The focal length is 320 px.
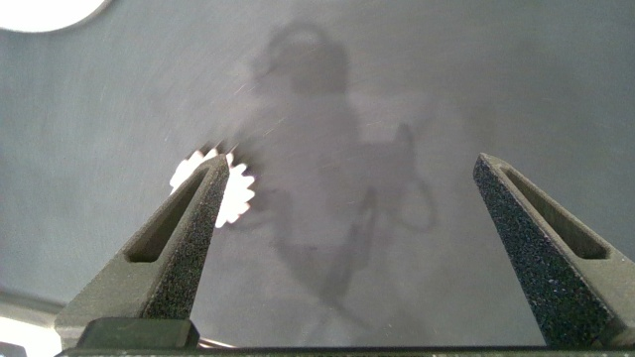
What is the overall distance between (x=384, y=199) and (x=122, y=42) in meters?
0.202

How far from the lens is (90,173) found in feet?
0.734

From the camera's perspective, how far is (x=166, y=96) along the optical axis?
20.9 centimetres

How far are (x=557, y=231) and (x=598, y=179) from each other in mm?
215

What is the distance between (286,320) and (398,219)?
0.132 meters

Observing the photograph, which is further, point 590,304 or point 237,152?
point 237,152

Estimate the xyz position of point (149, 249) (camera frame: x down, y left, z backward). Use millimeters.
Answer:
(18, 45, -83)

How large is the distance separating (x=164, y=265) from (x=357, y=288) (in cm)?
21.8

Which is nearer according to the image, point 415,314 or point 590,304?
point 590,304

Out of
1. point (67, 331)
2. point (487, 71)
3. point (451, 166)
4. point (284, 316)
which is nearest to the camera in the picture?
point (67, 331)

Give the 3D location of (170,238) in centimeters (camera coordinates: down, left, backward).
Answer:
(1.6, 4.2, -8.8)

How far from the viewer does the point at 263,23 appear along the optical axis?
197 millimetres

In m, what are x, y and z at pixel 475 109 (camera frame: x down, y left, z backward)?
(-0.048, -0.106, -0.222)

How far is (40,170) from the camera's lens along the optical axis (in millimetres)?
222

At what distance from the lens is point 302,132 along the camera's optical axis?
0.221 metres

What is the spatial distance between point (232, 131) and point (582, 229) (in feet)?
0.630

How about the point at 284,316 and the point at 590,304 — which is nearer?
the point at 590,304

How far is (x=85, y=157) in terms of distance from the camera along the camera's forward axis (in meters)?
0.220

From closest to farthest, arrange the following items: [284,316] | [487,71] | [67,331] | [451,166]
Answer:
[67,331], [487,71], [451,166], [284,316]

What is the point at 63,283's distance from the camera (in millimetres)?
253

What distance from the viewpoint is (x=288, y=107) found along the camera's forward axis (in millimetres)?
215

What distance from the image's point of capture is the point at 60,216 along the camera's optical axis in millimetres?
234

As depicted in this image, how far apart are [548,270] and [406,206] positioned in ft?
0.535
